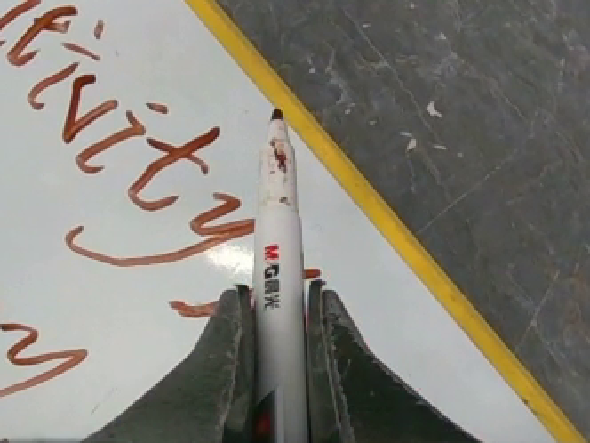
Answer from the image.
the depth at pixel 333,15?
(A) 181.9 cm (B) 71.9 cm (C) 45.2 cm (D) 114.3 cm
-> C
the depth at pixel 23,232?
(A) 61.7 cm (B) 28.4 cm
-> B
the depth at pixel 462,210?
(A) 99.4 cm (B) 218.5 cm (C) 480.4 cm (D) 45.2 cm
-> D
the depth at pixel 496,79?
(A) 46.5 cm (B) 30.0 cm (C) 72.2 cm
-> A
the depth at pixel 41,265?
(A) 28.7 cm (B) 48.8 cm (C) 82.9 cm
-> A
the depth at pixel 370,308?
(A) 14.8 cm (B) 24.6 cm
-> B
